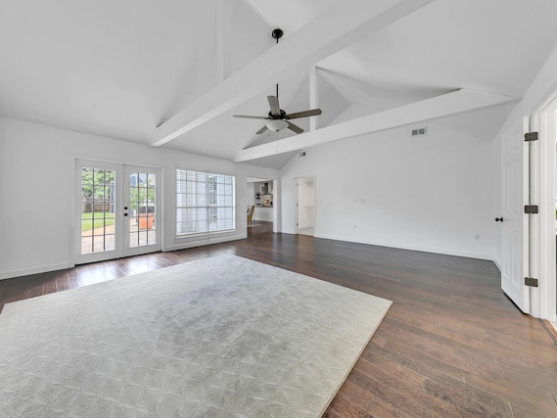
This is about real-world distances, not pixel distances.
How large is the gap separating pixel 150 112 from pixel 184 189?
218 cm

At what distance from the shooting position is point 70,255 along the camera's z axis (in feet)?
12.6

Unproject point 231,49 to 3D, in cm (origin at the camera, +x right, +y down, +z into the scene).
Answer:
(-80, -265, 371)

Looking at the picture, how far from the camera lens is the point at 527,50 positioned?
2.06 meters

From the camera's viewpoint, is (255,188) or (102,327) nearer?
(102,327)

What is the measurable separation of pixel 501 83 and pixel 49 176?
6471 millimetres

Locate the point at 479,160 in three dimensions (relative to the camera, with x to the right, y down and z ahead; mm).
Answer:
(4020, -991, 4803)

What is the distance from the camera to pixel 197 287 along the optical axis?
302 centimetres

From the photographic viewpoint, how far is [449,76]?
298 centimetres

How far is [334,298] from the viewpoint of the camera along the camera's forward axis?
276 centimetres

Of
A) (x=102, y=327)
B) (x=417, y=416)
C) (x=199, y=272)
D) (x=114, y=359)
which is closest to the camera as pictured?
(x=417, y=416)

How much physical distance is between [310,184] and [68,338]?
29.7 ft

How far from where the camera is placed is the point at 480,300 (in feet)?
9.32

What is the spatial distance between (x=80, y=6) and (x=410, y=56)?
147 inches

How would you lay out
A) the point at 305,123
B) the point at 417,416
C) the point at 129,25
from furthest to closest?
the point at 305,123, the point at 129,25, the point at 417,416

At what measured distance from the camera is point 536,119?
2.41 metres

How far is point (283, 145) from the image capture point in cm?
548

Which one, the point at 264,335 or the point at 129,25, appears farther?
the point at 129,25

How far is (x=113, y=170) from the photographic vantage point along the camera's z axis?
4.41 meters

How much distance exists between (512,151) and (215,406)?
3876 millimetres

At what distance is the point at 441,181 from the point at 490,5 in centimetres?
411

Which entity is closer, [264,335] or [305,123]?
[264,335]

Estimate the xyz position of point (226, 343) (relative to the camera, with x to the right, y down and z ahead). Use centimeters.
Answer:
(-44, 110, 184)
